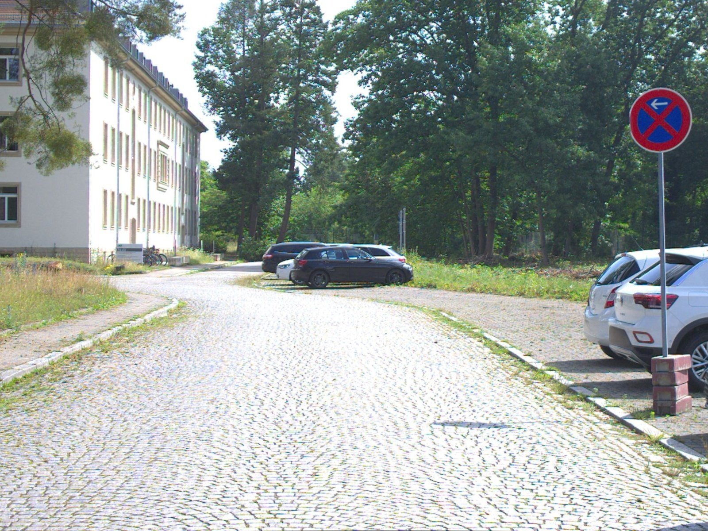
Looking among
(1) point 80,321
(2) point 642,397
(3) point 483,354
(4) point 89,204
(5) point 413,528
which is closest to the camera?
(5) point 413,528

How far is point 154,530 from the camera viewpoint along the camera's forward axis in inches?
318

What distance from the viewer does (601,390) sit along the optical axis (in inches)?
648

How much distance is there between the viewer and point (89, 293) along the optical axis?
32.5 m

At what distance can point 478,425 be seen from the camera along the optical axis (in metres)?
13.0

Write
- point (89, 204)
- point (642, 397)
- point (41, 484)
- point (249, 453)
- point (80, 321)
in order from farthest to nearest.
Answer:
point (89, 204) > point (80, 321) > point (642, 397) > point (249, 453) > point (41, 484)

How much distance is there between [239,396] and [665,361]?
14.7 ft

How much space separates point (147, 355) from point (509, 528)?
12257mm

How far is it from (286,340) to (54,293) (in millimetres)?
7582

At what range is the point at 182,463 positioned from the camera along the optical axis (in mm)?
10454

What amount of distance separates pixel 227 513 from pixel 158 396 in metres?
6.43

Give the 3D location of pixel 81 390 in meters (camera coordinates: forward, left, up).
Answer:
(15.64, 2.80, -1.28)

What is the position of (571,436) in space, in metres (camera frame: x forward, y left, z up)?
(12.56, -1.80, -1.41)

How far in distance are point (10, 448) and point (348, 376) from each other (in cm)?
634

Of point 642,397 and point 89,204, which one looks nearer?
point 642,397

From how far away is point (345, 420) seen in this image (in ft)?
42.4

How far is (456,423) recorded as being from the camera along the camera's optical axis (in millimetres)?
13006

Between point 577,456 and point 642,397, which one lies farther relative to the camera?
point 642,397

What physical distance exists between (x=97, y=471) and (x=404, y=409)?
4410 millimetres

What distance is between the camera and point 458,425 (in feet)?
42.5

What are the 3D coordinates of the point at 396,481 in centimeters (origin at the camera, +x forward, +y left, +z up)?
(972, -27, -137)

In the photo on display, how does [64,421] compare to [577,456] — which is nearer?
[577,456]

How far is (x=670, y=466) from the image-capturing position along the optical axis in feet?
37.0
